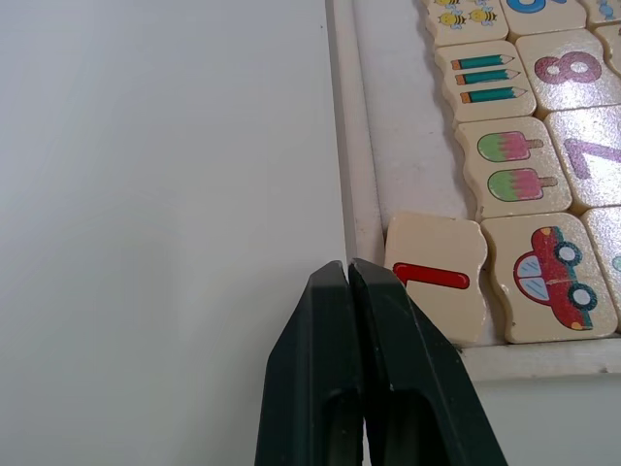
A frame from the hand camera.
Prompt: Depth of the point at (201, 300) from the viewer?
Response: About 0.12 m from the camera.

Prompt: Let me know the depth of the puzzle board at (341, 126).
Response: Maybe 0.14 m.

Prompt: Ranking the point at (340, 271) and the point at (432, 129) by distance from the camera, which comes out farther?
Response: The point at (432, 129) is the farther one.

Prompt: Range to the point at (318, 29)?
Response: Looks like 0.16 m.

Prompt: Tell me the distance from the viewpoint to the point at (220, 246).
Response: The depth is 0.12 m.

Prompt: What depth would a depth sensor at the camera report for the point at (476, 30)?
Response: It's about 0.14 m away.

Prompt: I want to know how far the point at (551, 334) is from the camera.
Response: That's 0.10 m.

